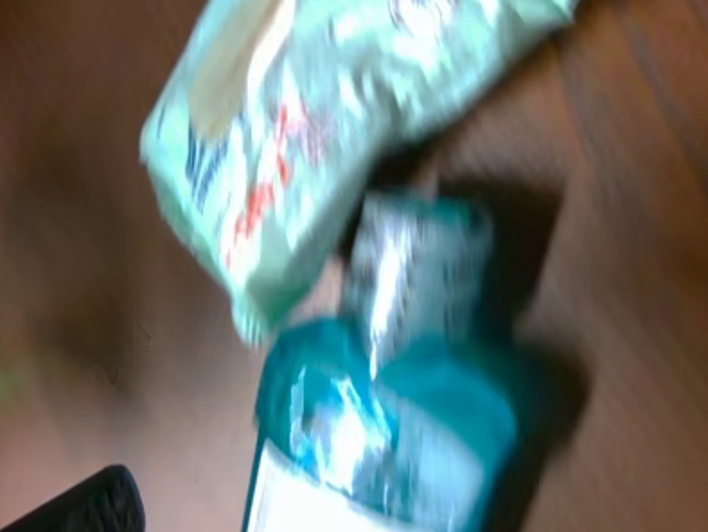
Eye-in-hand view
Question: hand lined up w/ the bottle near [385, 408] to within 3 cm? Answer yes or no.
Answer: yes

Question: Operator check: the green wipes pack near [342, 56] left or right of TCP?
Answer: left

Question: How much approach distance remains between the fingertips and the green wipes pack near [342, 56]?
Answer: about 6.4 cm

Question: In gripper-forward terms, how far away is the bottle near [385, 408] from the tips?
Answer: about 4.3 cm

